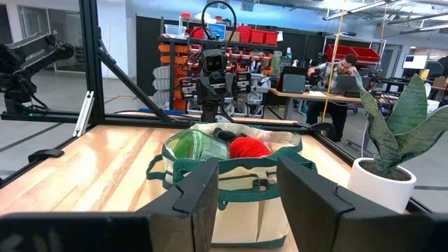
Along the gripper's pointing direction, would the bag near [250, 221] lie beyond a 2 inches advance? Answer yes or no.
Yes
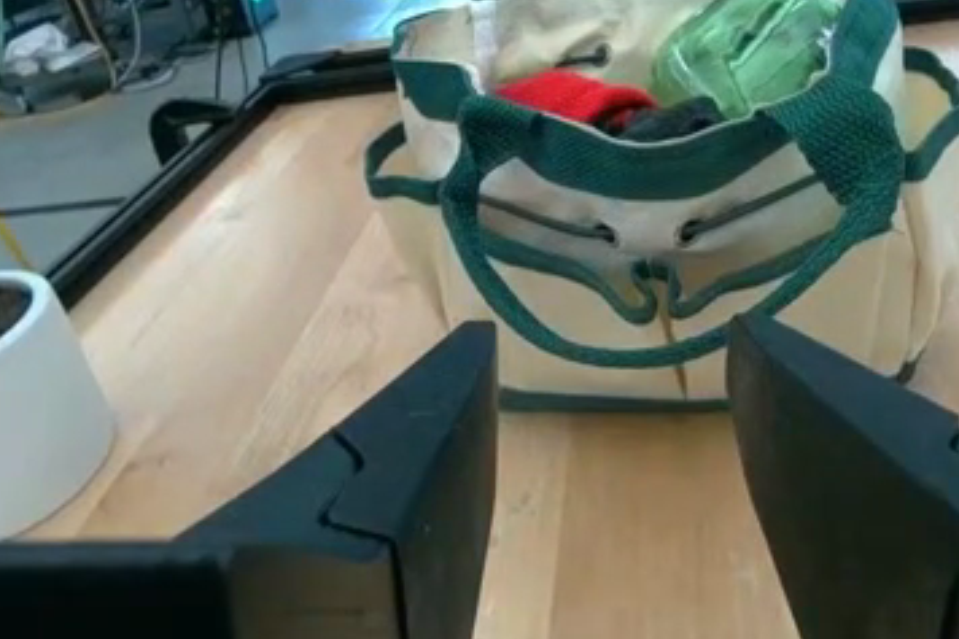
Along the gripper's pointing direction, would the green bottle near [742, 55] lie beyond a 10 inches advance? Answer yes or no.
No
